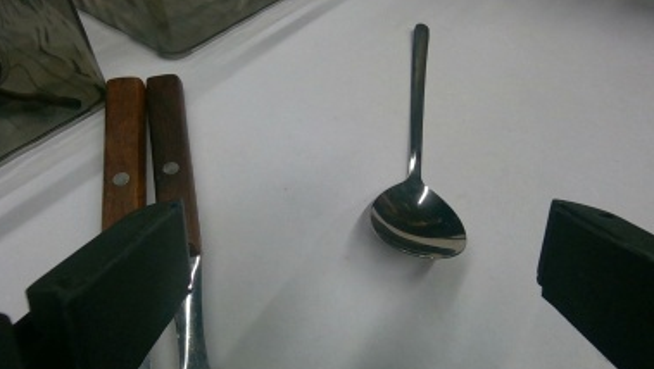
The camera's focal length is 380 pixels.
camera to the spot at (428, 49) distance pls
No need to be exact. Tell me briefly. The spot at (428, 49) sits 10 inches from the camera.
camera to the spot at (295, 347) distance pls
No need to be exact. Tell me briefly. The spot at (295, 347) sits 5 inches from the camera.
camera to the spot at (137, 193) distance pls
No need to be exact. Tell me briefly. The spot at (137, 193) sits 5 inches from the camera.
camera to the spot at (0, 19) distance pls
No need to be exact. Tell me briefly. The spot at (0, 19) sits 5 inches from the camera.
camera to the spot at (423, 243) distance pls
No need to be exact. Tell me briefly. The spot at (423, 243) sits 5 inches from the camera.
